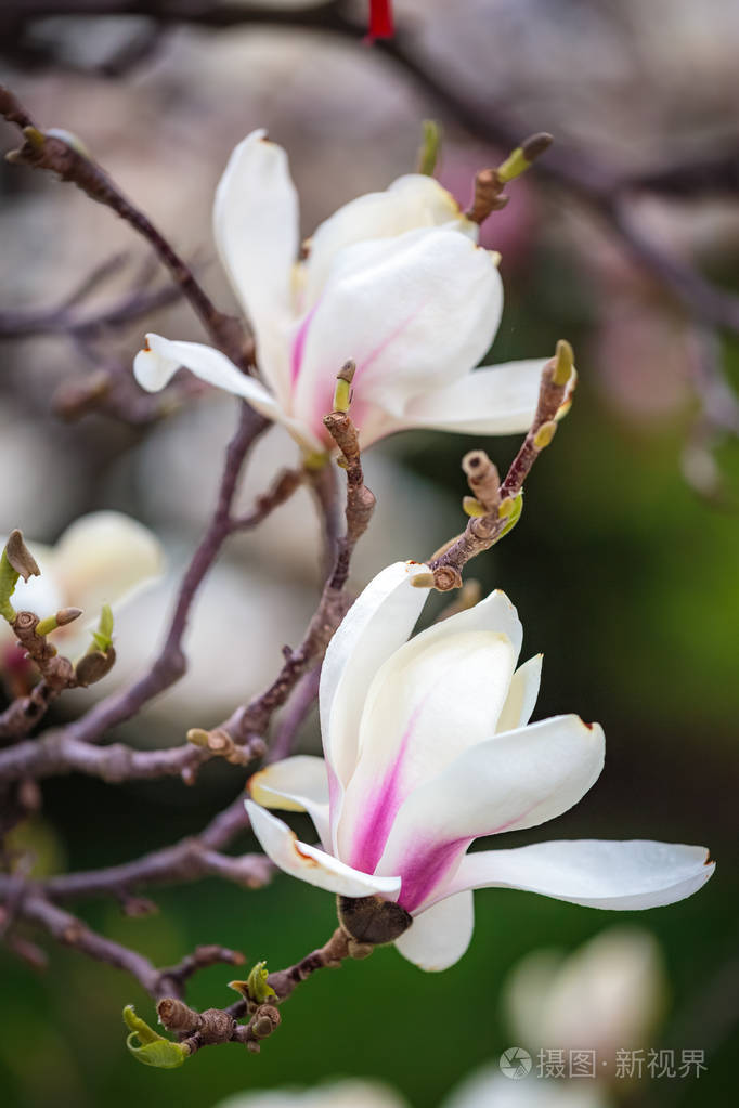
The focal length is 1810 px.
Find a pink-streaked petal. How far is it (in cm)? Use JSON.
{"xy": [593, 872], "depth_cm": 45.1}
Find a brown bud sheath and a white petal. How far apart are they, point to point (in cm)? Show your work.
Brown bud sheath: at (373, 919), depth: about 44.7 cm
White petal: at (427, 716), depth: about 43.5 cm
Gap in the image plane: about 5.3 cm
Depth gap = 44.7 - 43.5 = 1.2 cm
Total distance = sqrt(gap in the image plane^2 + depth gap^2) = sqrt(5.3^2 + 1.2^2) = 5.4 cm
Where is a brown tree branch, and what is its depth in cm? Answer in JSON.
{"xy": [510, 484], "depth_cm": 43.2}
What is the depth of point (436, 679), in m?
0.437
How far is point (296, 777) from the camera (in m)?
0.480
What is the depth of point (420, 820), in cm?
42.7
